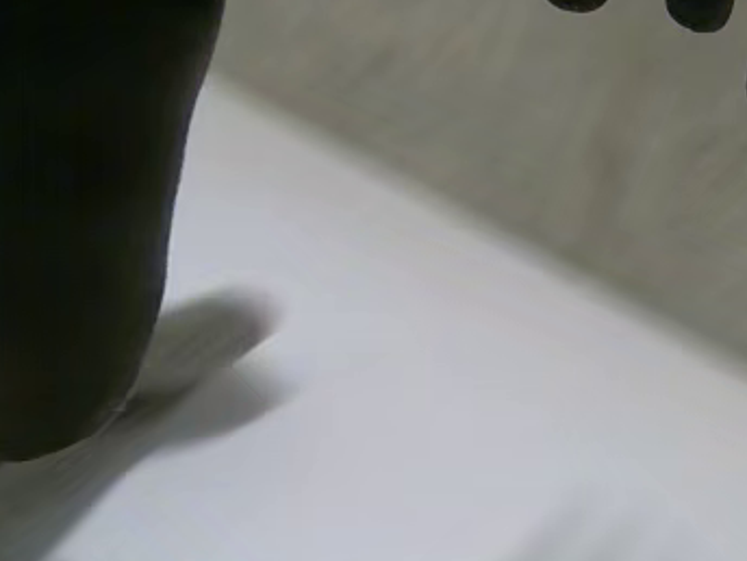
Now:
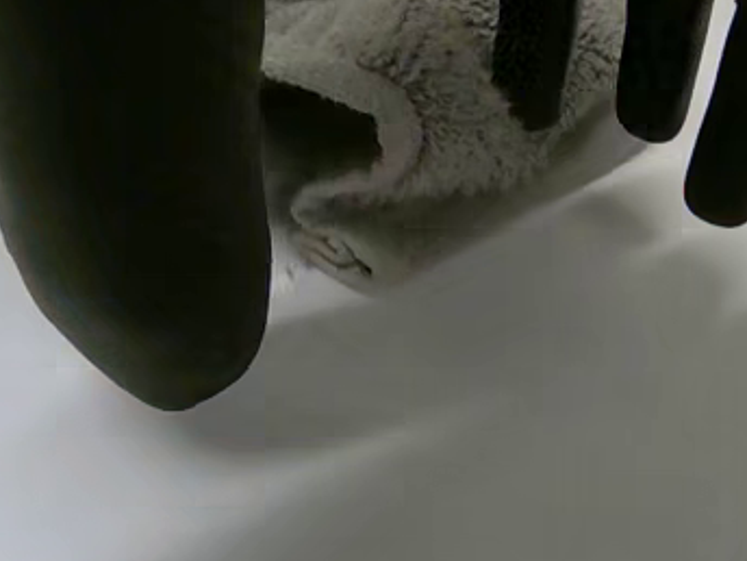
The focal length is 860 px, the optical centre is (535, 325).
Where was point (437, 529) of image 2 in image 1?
out of view
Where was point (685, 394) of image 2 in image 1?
out of view
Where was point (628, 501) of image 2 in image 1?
out of view
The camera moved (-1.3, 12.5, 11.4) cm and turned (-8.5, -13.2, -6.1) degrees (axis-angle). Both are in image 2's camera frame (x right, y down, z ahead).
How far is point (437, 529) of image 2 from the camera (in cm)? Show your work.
Same point in image 1: out of view, so can't triangulate
Depth by eye ≈ 24.1 cm
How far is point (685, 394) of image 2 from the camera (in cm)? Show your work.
Same point in image 1: out of view, so can't triangulate
Depth by eye ≈ 29.1 cm
